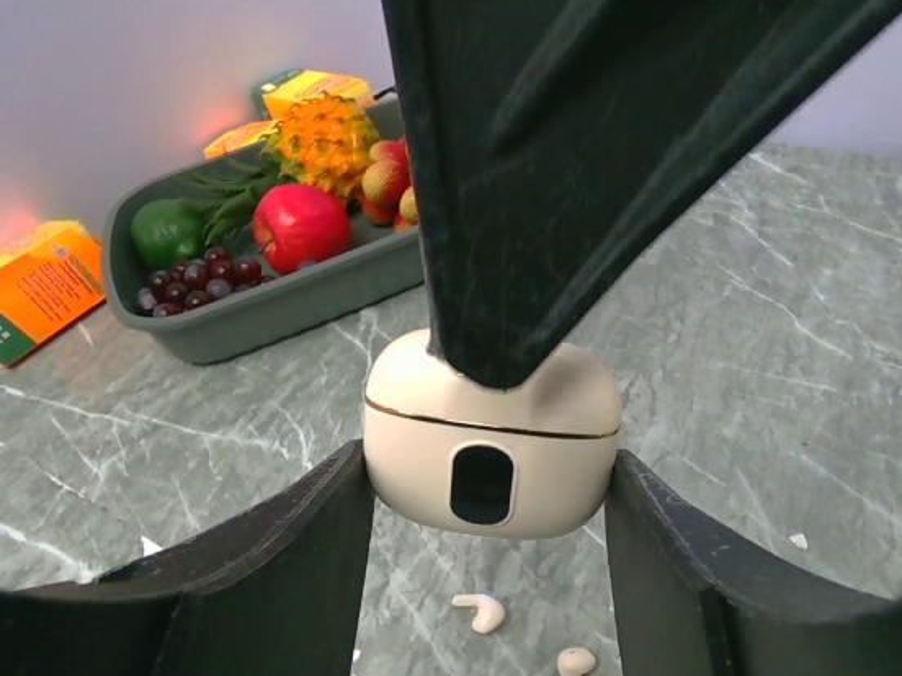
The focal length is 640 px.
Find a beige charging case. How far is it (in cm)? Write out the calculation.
Pixel: (469, 459)
Endpoints: (364, 423), (614, 449)
Size in the image = √((614 − 364)² + (449 − 423)²) = 251 px
Real size ≈ 5.2 cm
Depth = focal length × real size ÷ size in the image = 640 × 5.2 ÷ 251 = 13.3 cm
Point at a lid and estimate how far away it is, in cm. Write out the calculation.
Pixel: (572, 397)
Endpoints: (371, 371), (620, 397)
Size in the image = √((620 − 371)² + (397 − 371)²) = 250 px
Real size ≈ 5.2 cm
Depth = focal length × real size ÷ size in the image = 640 × 5.2 ÷ 250 = 13.3 cm
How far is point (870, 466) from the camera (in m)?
0.369
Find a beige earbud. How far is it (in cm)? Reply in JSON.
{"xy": [576, 660], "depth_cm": 30.8}
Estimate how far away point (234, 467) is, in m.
0.432
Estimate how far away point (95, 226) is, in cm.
63.5
